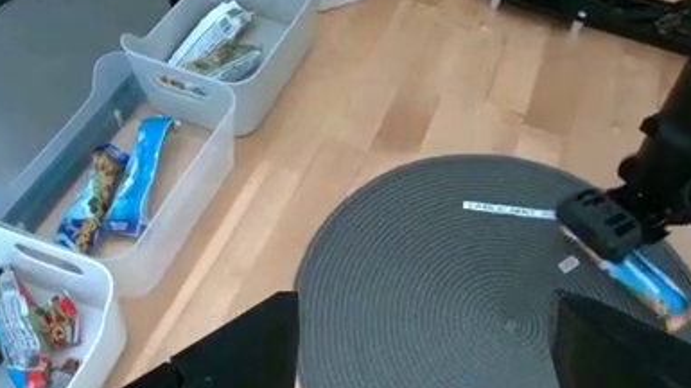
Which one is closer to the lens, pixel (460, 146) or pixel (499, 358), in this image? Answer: Pixel (499, 358).
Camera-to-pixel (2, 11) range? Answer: Approx. 1.927 m.
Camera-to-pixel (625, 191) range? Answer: Approx. 0.453 m.
